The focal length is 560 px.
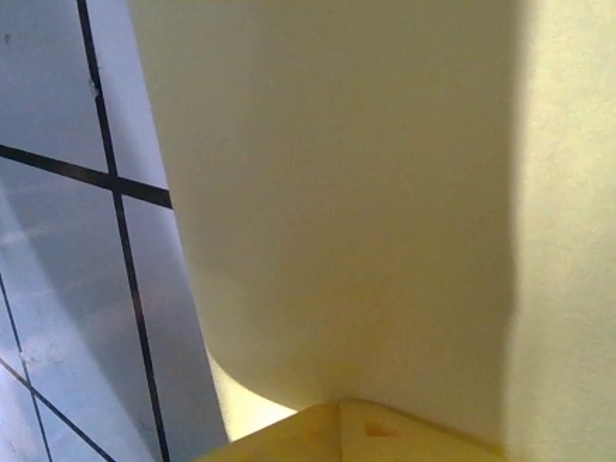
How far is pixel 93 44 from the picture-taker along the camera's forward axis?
0.371ft

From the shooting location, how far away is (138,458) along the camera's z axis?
167 millimetres

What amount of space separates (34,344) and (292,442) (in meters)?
0.160

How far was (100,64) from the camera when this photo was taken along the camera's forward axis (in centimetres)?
11.4

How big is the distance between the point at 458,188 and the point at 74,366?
6.19 inches

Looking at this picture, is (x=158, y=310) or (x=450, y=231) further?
(x=158, y=310)

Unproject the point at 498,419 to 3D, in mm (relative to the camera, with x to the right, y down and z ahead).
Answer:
(25, 25, 72)

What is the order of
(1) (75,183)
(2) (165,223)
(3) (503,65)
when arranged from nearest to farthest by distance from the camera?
(3) (503,65) < (2) (165,223) < (1) (75,183)

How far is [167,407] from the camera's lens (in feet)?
0.466

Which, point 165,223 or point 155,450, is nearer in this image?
point 165,223

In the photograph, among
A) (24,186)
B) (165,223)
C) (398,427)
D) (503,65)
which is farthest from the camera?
(24,186)

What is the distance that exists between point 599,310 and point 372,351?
0.033 metres

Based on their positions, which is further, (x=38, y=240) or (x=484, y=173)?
(x=38, y=240)

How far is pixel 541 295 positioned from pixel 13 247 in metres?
0.175

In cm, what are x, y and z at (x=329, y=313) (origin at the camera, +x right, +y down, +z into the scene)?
(0.3, 1.3, 8.7)

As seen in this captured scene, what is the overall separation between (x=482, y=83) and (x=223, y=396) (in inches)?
3.46

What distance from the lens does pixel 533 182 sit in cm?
5.8

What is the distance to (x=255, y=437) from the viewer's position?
0.078 m

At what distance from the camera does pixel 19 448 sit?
27.4 cm

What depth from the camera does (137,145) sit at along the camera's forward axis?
11.3 centimetres

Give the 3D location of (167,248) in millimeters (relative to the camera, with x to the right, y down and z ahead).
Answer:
(-30, 4, 118)

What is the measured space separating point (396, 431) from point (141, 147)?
0.073m

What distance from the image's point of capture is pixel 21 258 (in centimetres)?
18.4
